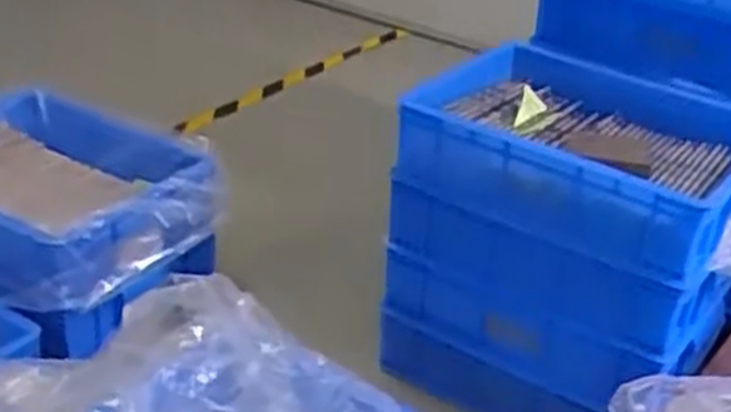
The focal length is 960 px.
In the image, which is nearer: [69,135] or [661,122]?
[661,122]

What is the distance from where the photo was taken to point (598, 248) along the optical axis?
1.044m

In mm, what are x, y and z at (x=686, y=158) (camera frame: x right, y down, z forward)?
(379, -56, 1109)

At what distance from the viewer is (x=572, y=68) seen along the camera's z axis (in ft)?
4.133

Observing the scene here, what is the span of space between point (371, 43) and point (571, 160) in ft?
5.134

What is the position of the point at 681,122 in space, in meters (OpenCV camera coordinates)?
(0.397, -0.106, 1.181)

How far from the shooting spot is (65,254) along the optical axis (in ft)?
4.073

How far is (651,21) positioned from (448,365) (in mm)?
533

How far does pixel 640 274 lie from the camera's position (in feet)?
3.356

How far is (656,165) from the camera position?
110.0 cm

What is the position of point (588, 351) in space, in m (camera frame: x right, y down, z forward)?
(0.260, 0.170, 1.104)

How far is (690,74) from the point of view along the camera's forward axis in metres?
1.271

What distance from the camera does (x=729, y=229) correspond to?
1049 millimetres

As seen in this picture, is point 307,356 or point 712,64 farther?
point 712,64

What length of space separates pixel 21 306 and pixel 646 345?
0.787 meters

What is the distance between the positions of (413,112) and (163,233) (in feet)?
1.400

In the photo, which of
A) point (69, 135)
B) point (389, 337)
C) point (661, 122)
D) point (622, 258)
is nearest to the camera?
point (622, 258)

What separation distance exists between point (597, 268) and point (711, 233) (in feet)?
0.424

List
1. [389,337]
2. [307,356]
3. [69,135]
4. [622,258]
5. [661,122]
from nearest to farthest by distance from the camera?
[307,356], [622,258], [661,122], [389,337], [69,135]

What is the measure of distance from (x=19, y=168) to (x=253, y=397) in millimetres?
837

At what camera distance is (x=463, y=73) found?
128.5 cm

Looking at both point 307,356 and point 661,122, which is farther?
point 661,122

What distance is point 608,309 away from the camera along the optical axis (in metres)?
1.063
